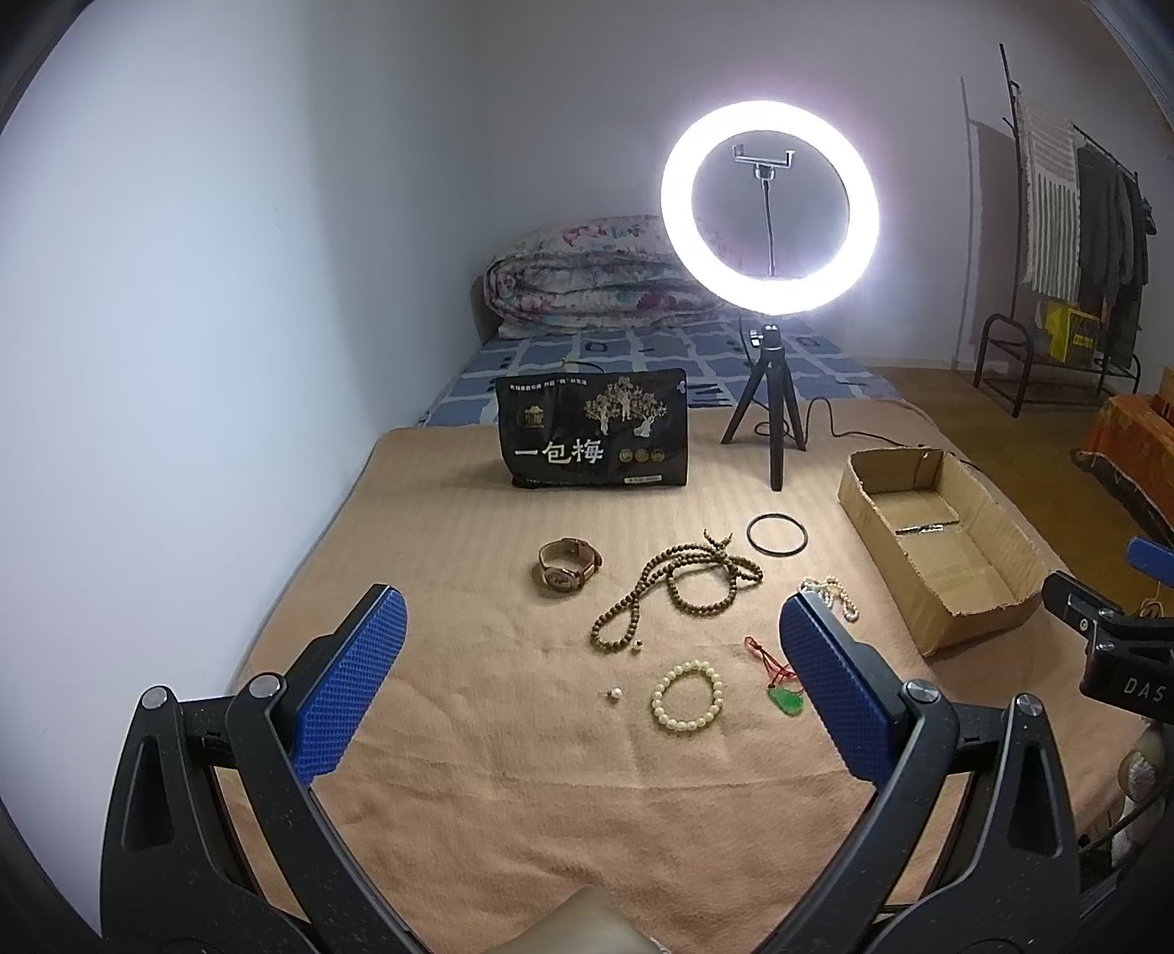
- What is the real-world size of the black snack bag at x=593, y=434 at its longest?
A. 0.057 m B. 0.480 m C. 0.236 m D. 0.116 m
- C
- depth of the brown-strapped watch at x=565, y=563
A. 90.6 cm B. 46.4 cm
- B
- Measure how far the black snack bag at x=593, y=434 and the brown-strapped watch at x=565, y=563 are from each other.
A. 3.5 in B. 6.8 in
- B
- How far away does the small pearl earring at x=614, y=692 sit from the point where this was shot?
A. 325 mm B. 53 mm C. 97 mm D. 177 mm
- A
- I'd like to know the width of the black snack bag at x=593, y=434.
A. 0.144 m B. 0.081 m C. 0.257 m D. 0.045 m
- A
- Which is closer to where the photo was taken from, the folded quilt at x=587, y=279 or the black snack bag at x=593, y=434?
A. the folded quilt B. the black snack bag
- B
